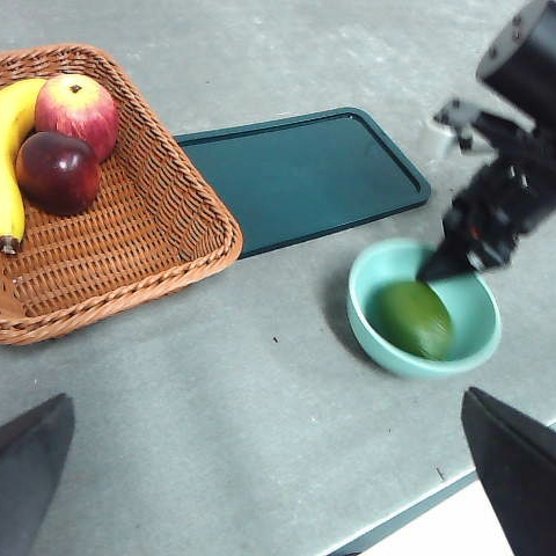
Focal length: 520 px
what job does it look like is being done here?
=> it looks like fruit is being moved into or out of a bowl.
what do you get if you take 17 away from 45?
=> 45 minus 17 is 28.
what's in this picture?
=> a gray table with a wicker basket of fruit, a dark teal tray, and a light teal bowl holding a green fruit, with a black robotic-looking hand reaching in from the right.
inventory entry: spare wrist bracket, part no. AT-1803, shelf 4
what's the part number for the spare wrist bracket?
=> the part number is AT-1803.
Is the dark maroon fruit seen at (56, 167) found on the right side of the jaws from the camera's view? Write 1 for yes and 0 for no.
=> 0
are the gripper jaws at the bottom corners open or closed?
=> wide open
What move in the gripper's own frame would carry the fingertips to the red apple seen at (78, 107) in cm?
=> 15.8 centimetres to the left; 5.1 centimetres up; 34.8 centimetres forward.
